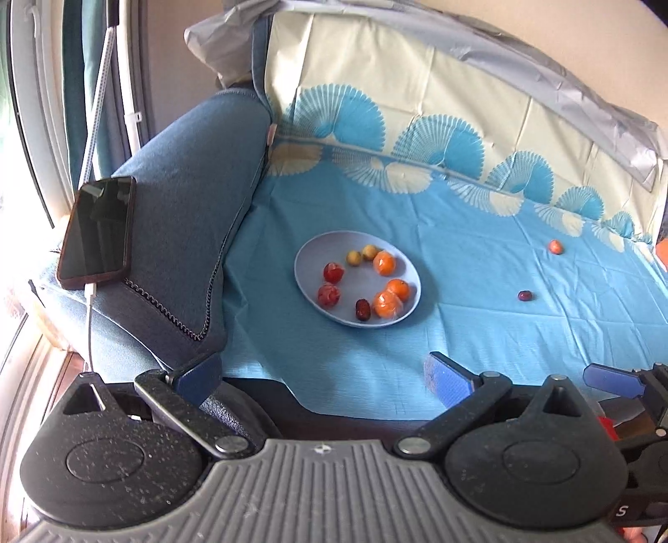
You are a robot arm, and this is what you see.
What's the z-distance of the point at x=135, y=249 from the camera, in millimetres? about 264 mm
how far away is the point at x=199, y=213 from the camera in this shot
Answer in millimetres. about 371 mm
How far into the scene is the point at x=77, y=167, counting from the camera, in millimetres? about 695 mm
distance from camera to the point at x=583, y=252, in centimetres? about 67.6 cm
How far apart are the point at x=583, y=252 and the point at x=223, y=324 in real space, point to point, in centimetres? about 94.6 cm
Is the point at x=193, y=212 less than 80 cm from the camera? yes
